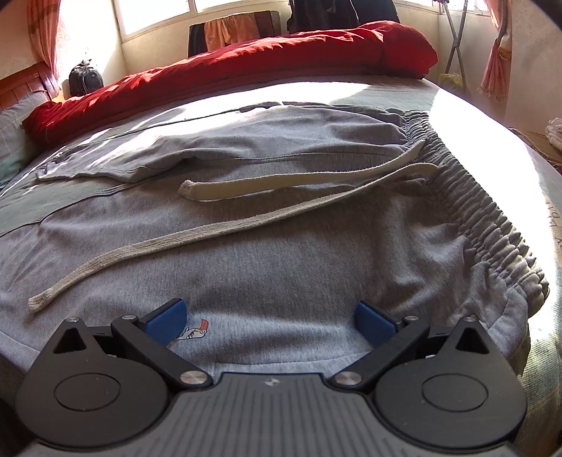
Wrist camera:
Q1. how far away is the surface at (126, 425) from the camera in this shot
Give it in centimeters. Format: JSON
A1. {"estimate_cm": 3.8}

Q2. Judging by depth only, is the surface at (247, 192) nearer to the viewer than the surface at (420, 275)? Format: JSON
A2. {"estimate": false}

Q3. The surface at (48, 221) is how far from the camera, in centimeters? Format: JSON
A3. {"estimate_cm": 26.3}

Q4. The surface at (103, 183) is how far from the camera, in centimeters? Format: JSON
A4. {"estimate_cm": 30.9}

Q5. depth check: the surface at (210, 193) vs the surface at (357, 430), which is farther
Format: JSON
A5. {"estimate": "surface at (210, 193)"}

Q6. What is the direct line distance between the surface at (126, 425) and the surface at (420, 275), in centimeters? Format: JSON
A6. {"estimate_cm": 16.1}

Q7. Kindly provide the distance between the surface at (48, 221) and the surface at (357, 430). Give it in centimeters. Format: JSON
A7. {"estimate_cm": 40.1}

